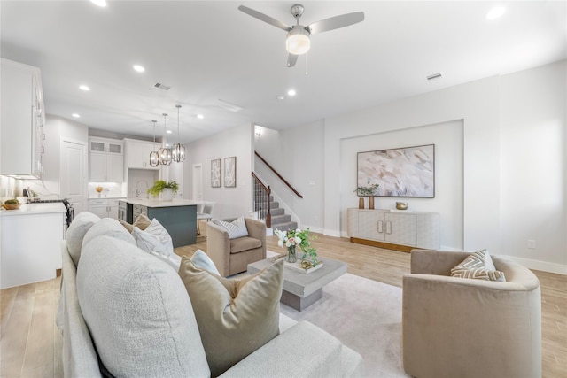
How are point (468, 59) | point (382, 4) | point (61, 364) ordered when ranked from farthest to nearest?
point (468, 59) > point (382, 4) > point (61, 364)

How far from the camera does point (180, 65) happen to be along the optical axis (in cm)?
324

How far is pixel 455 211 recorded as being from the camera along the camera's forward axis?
4.09 m

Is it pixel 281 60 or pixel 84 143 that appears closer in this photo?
pixel 281 60

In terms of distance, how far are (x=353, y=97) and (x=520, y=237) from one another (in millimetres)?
3485

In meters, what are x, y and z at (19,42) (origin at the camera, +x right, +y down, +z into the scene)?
(-3.11, -1.73, 2.72)

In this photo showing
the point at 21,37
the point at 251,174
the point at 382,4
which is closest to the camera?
the point at 382,4

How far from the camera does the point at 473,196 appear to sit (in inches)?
151

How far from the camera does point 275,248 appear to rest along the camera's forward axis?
4.58m

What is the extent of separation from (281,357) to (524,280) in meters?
1.47

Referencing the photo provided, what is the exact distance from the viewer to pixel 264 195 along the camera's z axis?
268 inches

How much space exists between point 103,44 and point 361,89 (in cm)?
378

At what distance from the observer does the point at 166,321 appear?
1.92 feet

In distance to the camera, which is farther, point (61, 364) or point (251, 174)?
point (251, 174)

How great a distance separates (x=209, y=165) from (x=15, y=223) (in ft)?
16.7

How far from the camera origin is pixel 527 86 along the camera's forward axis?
344 centimetres

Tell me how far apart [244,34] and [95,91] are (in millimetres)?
3322

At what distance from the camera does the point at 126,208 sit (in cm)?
567

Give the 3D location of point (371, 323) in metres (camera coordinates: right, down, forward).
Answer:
(0.81, 1.23, 2.12)

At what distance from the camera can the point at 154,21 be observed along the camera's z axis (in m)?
2.39

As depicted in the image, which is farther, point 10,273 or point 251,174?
point 251,174

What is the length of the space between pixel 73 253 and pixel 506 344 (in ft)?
8.05

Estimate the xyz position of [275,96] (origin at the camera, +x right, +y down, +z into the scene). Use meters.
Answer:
(-0.14, -1.75, 4.36)
